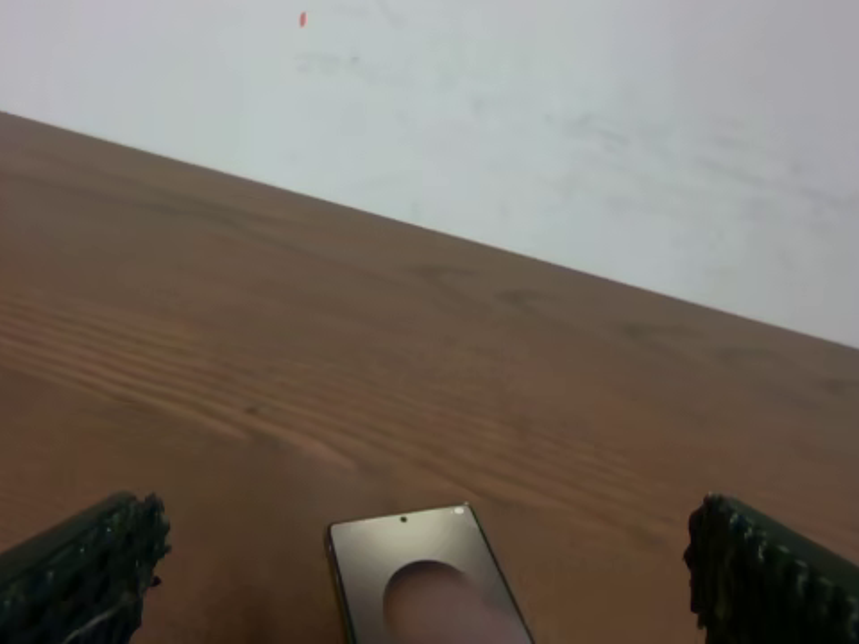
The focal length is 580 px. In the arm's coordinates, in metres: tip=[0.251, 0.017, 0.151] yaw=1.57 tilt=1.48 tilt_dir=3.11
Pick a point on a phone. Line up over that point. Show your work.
Phone: at (419, 582)
Spot straight below the gripper: below the picture
Offset right in the picture ≈ 0.036 m
Offset up in the picture ≈ 0.097 m
Picture right, in the arm's axes = (cos(yaw), sin(yaw)) = (cos(1.57), sin(1.57)) = (0.001, 1.000)
Picture up, in the arm's axes = (-sin(yaw), cos(yaw)) = (-1.000, 0.001)
Move = offset right * picture right + offset up * picture up = 0.036 * (0.001, 1.000) + 0.097 * (-1.000, 0.001) = (-0.097, 0.036) m
Goal = tip + move = (0.251, 0.017) + (-0.097, 0.036) = (0.154, 0.053) m
Length of the move = sqrt((-0.097)^2 + 0.036^2) = 0.103 m
Already lined up (within 0.02 m)? 0.103 >= 0.02, so no
